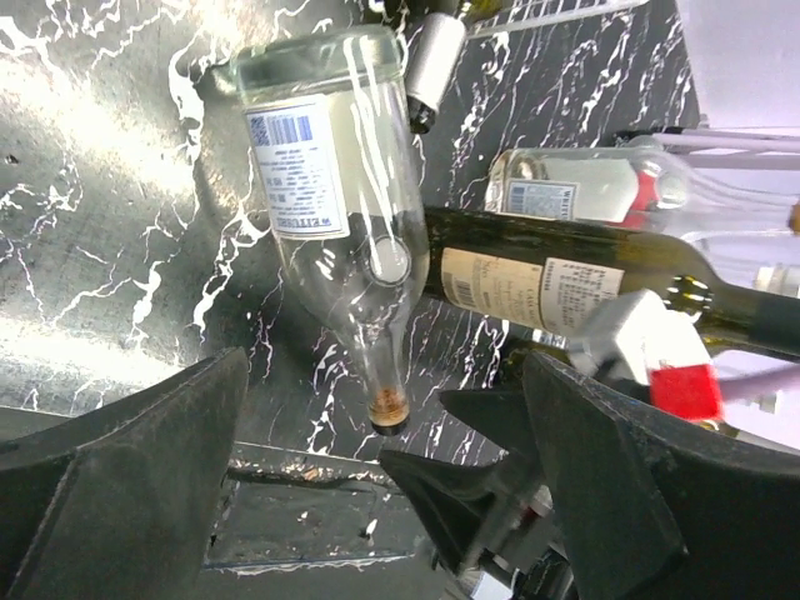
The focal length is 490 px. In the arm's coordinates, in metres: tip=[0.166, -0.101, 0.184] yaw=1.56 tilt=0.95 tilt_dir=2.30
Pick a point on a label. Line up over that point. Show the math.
Label: at (290, 134)
Where the gripper would land: (156, 272)
Gap right in the picture ≈ 0.026 m
Gap up in the picture ≈ 0.069 m
Picture right, in the arm's axes = (cos(yaw), sin(yaw)) = (cos(1.56), sin(1.56)) = (0.011, 1.000)
Picture up, in the arm's axes = (-sin(yaw), cos(yaw)) = (-1.000, 0.011)
Move = gap right × picture right + gap up × picture up = 0.026 × (0.011, 1.000) + 0.069 × (-1.000, 0.011) = (-0.069, 0.027) m
New position = tip + move = (0.166, -0.101) + (-0.069, 0.027) = (0.097, -0.074) m
Length of the move = √((-0.069)² + 0.027²) = 0.074 m
Lined up to begin with (within 0.02 m)? 0.074 ≥ 0.02, so no
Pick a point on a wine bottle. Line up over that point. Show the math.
Wine bottle: at (538, 274)
Where the gripper would land: (156, 272)
Gap right in the picture ≈ 0.175 m
Gap up in the picture ≈ -0.007 m
Picture right, in the arm's axes = (cos(yaw), sin(yaw)) = (cos(1.56), sin(1.56)) = (0.011, 1.000)
Picture up, in the arm's axes = (-sin(yaw), cos(yaw)) = (-1.000, 0.011)
Move = gap right × picture right + gap up × picture up = 0.175 × (0.011, 1.000) + (-0.007) × (-1.000, 0.011) = (0.009, 0.175) m
New position = tip + move = (0.166, -0.101) + (0.009, 0.175) = (0.175, 0.074) m
Length of the move = √(0.009² + 0.175²) = 0.175 m
Lined up to begin with (within 0.02 m)? 0.175 ≥ 0.02, so no
